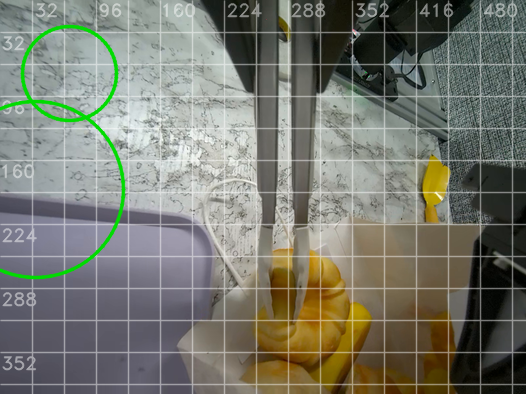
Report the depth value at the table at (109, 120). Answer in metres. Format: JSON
{"estimate_m": 0.200}
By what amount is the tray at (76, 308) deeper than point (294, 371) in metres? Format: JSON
{"estimate_m": 0.021}
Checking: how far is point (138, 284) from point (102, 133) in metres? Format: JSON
{"estimate_m": 0.119}
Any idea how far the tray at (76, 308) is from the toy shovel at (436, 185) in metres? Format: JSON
{"estimate_m": 0.515}
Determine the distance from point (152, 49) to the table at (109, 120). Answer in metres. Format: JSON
{"estimate_m": 0.084}
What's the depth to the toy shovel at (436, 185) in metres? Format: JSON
{"estimate_m": 0.389}
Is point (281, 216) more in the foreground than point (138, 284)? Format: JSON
{"estimate": false}
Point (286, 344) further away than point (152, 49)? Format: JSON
{"estimate": false}
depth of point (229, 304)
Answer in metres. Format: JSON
{"estimate_m": 0.186}
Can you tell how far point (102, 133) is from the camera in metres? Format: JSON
{"estimate_m": 0.195}
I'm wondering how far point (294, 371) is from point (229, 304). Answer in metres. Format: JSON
{"estimate_m": 0.070}
